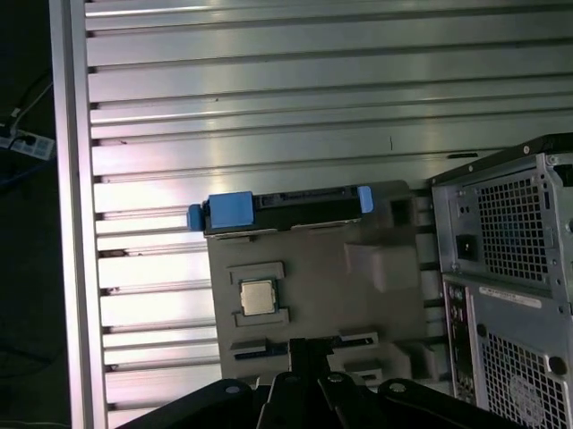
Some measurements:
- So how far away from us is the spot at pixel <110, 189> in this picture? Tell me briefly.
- Estimated at 37.8 cm.
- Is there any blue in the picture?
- Yes, there is.
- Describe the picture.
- A gripper points down at a grey tray of computer parts on a ribbed metal surface, with a computer case on the right.
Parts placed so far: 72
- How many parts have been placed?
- 72 parts
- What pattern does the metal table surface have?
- It has long parallel ridges and grooves running across it.
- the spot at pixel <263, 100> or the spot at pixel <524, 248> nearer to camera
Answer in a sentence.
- The spot at pixel <524, 248> is closest.
